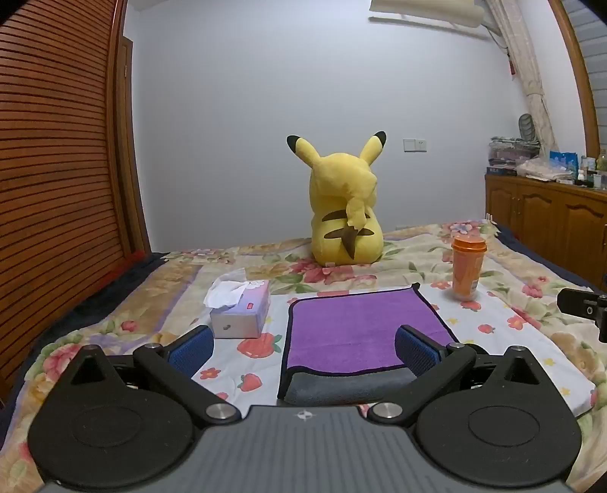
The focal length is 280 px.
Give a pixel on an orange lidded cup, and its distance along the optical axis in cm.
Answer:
(467,267), 52.4 cm

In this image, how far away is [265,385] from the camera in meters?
0.377

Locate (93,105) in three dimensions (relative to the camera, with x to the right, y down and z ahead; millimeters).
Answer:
(-710, -523, 623)

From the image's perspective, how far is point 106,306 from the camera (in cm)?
58.9

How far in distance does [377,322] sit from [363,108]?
160.1cm

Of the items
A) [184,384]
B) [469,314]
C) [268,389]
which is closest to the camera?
[184,384]

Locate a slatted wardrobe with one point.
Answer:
(57, 171)

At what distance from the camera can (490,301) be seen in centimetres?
53.0

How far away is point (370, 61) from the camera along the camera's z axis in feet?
4.963

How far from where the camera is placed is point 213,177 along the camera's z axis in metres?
1.758

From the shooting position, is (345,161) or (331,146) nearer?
(345,161)

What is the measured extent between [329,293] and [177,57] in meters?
1.977

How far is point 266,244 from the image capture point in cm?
115.9

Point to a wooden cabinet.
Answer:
(550,224)

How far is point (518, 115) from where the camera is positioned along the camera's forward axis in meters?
1.542

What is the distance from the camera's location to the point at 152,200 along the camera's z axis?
1796 mm

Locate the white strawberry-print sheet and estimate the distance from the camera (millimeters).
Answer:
[501,334], 411 millimeters

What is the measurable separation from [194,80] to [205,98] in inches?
6.79

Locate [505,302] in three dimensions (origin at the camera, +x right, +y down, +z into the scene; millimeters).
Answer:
(441, 89, 512)

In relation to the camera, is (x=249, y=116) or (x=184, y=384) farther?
(x=249, y=116)

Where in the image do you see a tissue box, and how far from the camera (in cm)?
(241, 311), 48.7 cm

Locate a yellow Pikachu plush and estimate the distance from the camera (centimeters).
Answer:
(343, 212), 84.5 centimeters

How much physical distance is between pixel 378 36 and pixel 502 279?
180.3cm
